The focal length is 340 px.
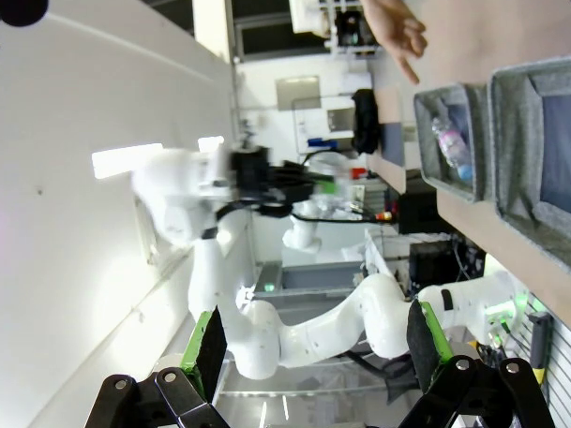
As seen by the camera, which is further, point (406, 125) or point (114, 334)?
point (114, 334)

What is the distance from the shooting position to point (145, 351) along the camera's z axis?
2.306 m

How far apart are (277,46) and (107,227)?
4.147m

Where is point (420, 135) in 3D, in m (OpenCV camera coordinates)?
(0.329, -0.193, 0.786)

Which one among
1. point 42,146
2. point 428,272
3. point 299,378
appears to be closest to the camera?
point 42,146

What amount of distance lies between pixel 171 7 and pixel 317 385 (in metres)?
5.430

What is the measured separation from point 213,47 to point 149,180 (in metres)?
4.678

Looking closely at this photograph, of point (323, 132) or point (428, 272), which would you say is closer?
point (428, 272)

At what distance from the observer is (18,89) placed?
4.269ft

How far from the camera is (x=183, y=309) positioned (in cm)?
300.5

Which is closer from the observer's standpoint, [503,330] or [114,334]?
[503,330]

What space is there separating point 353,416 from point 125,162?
10.011ft

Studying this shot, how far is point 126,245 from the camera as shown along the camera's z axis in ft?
7.449

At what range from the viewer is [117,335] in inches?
79.30

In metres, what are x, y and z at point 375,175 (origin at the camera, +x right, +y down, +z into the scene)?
(0.604, -0.260, 2.266)

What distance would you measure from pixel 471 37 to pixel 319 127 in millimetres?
4869

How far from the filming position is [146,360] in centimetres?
229.8

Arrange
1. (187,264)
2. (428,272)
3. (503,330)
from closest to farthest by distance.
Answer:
(503,330)
(428,272)
(187,264)

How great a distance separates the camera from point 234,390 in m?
3.440

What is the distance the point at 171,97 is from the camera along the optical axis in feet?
10.136

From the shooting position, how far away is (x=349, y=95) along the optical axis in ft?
16.909

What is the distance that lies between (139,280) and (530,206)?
2.490 m

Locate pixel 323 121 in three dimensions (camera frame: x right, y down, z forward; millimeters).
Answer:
(602, -1460, 5289)
